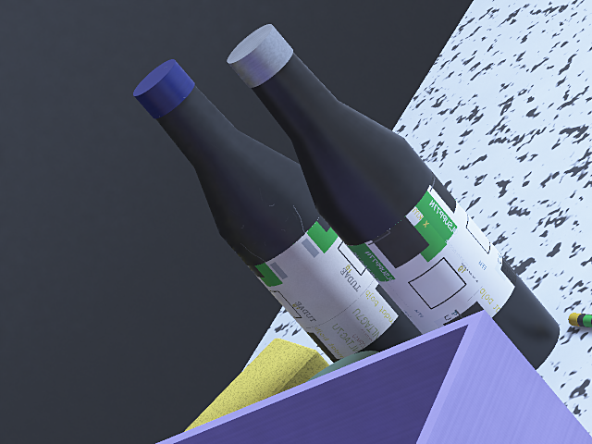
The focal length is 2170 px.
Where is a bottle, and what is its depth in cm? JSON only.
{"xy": [391, 205], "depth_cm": 111.9}
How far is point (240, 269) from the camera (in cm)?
183.4
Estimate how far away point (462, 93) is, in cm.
156.2
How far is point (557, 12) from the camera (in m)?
1.561
